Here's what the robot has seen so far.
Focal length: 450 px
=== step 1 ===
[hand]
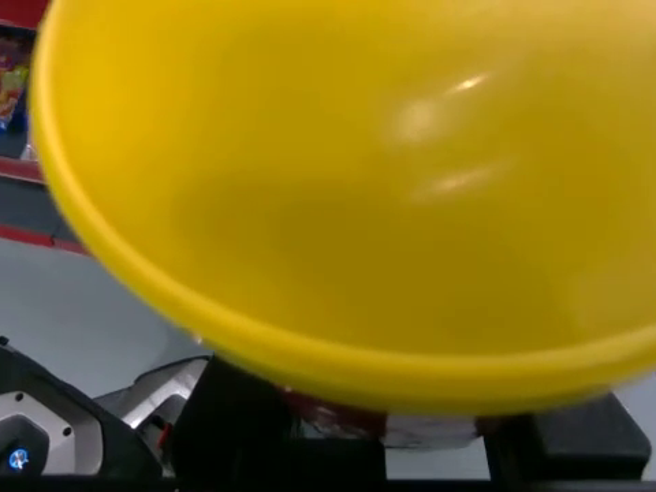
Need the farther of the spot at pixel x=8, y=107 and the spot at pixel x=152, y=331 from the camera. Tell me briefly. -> The spot at pixel x=152, y=331, by depth.
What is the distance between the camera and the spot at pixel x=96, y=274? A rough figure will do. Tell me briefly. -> 1.3 metres or so.
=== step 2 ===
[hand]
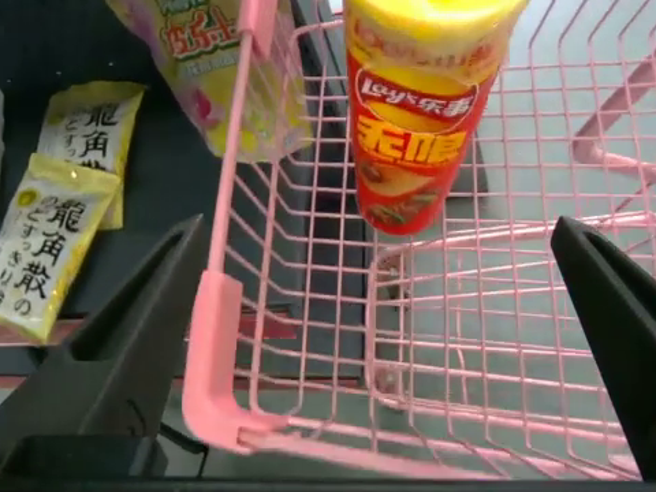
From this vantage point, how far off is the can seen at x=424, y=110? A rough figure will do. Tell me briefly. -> I'd say 0.2 metres.
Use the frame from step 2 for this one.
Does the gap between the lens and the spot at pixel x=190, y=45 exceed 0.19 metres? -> yes
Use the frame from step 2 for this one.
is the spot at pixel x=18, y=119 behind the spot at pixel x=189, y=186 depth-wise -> yes
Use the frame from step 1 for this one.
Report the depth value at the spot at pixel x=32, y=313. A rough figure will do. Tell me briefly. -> Roughly 1.3 metres from the viewpoint.
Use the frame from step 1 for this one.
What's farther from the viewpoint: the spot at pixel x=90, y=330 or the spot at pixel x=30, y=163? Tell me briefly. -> The spot at pixel x=90, y=330 is more distant.
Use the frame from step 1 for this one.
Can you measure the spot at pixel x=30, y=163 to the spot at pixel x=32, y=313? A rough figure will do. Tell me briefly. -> It comes to 0.6 metres.
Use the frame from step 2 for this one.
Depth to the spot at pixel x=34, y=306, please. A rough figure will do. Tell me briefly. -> Maybe 0.5 metres.
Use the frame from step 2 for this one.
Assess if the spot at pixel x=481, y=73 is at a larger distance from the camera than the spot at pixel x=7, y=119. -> no
